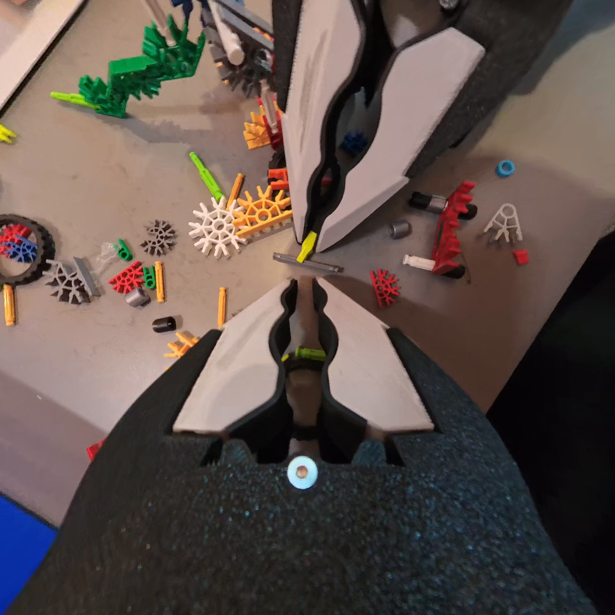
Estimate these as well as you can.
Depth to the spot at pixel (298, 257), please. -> 6.1 inches.
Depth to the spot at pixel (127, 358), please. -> 6.2 inches.
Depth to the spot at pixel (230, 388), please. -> 2.9 inches.
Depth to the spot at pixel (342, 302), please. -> 4.3 inches.
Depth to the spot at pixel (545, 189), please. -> 6.3 inches.
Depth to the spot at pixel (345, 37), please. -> 3.6 inches.
